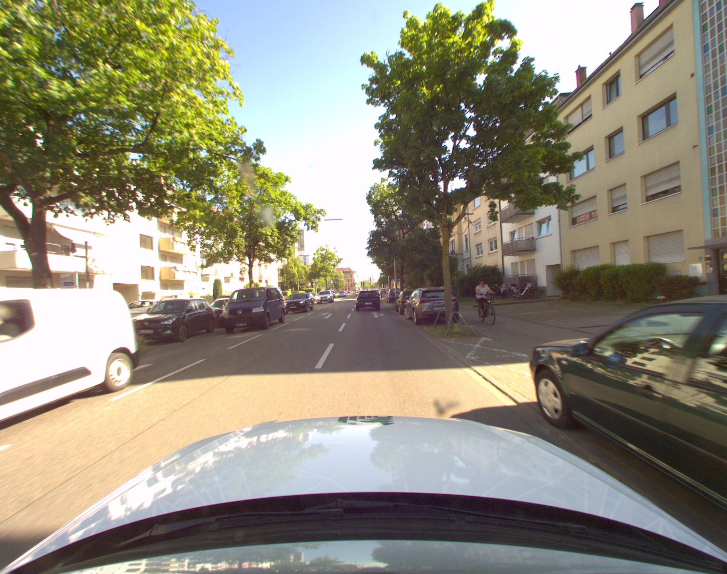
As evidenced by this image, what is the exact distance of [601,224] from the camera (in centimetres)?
1826

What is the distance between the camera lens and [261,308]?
48.5 ft

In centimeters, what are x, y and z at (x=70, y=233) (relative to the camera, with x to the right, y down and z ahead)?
(-1804, -323, 2055)

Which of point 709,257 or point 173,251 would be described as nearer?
point 709,257

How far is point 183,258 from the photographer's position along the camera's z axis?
118ft

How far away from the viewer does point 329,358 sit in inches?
296

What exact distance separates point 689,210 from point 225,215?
21.2 metres

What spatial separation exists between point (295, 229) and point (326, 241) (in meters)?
48.5

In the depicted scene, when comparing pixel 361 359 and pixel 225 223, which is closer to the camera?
pixel 361 359

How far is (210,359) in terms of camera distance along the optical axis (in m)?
8.21

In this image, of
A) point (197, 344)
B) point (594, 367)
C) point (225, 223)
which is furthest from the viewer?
point (225, 223)

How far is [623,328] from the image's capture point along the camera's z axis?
9.01ft

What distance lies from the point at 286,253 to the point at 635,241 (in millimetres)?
19882

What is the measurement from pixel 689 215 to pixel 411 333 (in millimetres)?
12208

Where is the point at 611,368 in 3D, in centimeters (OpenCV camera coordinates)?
(199, 65, 272)

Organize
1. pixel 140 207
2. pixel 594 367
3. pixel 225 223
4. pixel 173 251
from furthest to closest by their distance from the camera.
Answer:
pixel 173 251
pixel 225 223
pixel 140 207
pixel 594 367

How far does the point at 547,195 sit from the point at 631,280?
907 cm

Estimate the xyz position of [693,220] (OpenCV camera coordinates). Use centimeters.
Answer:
(1284, -255, 1323)

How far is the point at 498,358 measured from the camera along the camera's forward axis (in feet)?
23.3

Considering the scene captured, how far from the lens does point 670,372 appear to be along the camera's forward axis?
222cm

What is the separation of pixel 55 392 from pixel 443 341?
816cm

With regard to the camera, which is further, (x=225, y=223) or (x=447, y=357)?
(x=225, y=223)

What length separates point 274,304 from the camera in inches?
635
